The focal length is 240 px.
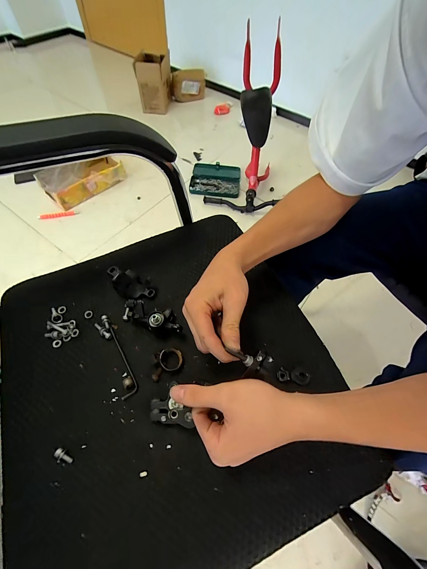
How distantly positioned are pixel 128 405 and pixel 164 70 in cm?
176.2

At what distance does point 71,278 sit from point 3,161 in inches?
7.53

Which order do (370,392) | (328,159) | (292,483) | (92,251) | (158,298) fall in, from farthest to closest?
1. (92,251)
2. (158,298)
3. (328,159)
4. (292,483)
5. (370,392)

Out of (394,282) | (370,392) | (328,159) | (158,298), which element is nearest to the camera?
(370,392)

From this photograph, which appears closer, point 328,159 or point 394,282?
point 328,159

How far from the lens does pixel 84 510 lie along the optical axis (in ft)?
0.872

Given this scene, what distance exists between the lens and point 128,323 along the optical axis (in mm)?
376

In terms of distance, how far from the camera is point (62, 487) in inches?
10.86

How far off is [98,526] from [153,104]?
181.8 cm

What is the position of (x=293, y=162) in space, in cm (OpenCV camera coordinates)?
(49.1, -74.8, 149.0)

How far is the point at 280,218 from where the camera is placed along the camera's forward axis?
1.112 ft

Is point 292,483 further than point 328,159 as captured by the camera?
No

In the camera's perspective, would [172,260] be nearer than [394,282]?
Yes

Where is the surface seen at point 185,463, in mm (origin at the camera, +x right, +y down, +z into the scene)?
(-33, 213, 290)

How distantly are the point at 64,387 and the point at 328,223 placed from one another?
1.438 feet

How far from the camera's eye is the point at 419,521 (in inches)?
24.86

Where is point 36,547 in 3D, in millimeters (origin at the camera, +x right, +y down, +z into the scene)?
(-181, 269, 249)

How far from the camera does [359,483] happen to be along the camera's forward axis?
284mm

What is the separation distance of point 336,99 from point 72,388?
1.692ft

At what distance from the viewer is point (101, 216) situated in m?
1.077

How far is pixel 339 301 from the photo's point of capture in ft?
2.862

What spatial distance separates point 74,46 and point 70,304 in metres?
2.345

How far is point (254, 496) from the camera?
27.5 centimetres
